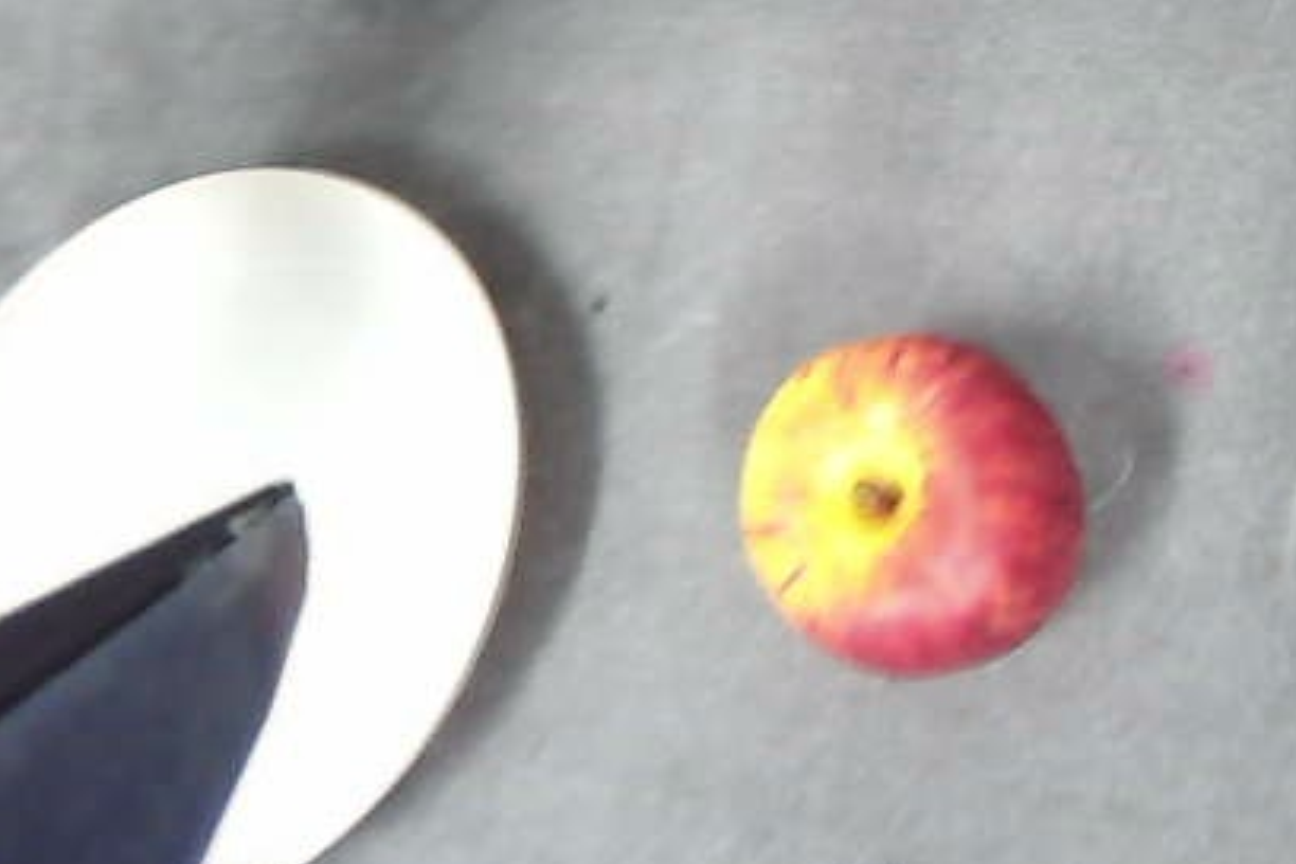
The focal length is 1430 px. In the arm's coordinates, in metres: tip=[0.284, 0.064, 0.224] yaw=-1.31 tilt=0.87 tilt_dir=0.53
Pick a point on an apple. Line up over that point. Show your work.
Apple: at (910, 500)
Going straight down, the gripper lands at: (1105, 774)
Gap right in the picture ≈ -0.028 m
Gap up in the picture ≈ 0.047 m
Picture right, in the arm's axes = (cos(yaw), sin(yaw)) = (cos(-1.31), sin(-1.31)) = (0.258, -0.966)
Picture up, in the arm's axes = (-sin(yaw), cos(yaw)) = (0.966, 0.258)
Move = gap right × picture right + gap up × picture up = -0.028 × (0.258, -0.966) + 0.047 × (0.966, 0.258) = (0.038, 0.039) m
New position = tip + move = (0.284, 0.064) + (0.038, 0.039) = (0.322, 0.103) m
Length of the move = √(0.038² + 0.039²) = 0.054 m
Lined up before the move (within 0.02 m)? 0.054 ≥ 0.02, so no
